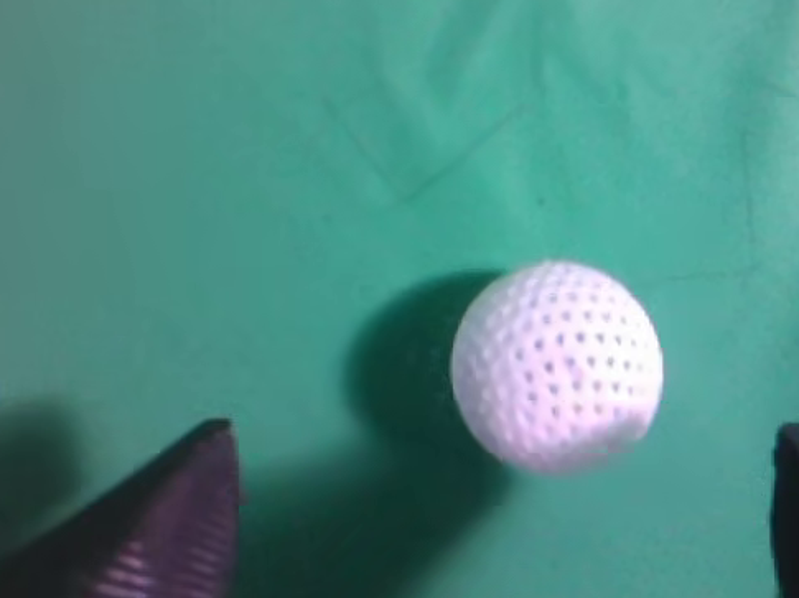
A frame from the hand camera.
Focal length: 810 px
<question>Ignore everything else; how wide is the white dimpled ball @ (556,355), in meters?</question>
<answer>approximately 0.040 meters</answer>
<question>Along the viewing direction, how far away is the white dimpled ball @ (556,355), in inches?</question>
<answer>approximately 5.7 inches</answer>
